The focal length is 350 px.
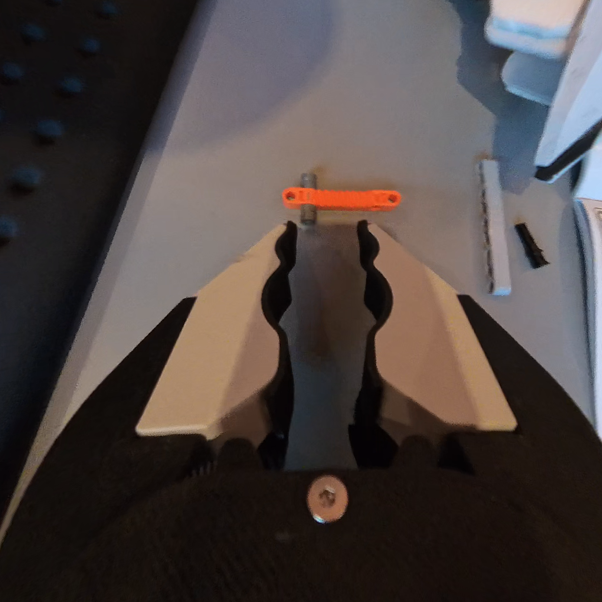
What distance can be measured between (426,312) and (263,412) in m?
0.045

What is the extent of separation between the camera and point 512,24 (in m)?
0.123

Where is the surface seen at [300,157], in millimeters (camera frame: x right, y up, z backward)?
(0, 73, -167)

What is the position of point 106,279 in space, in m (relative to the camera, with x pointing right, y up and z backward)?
(-0.082, 0.011, -0.157)

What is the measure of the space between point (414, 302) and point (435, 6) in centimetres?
20.6

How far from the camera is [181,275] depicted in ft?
0.519

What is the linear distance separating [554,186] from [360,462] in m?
0.169

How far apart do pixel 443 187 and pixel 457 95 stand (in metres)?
0.059

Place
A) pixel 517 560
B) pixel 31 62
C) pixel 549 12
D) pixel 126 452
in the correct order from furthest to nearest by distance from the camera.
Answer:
pixel 31 62 → pixel 549 12 → pixel 126 452 → pixel 517 560

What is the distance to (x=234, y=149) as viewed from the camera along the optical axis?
0.167 meters

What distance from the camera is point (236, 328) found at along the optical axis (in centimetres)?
8.8

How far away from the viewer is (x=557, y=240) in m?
0.165

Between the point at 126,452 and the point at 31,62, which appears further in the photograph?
the point at 31,62

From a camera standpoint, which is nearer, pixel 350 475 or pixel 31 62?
pixel 350 475

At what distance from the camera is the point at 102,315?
15.5cm

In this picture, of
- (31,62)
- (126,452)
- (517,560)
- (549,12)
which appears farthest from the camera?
(31,62)

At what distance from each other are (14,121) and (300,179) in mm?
117

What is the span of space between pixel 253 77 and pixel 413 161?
95mm

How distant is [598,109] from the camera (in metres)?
0.112

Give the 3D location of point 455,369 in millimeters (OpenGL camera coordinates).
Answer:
(33, -14, -74)

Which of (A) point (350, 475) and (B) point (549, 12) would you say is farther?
(B) point (549, 12)

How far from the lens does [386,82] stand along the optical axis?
174mm

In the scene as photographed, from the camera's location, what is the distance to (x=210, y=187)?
164mm
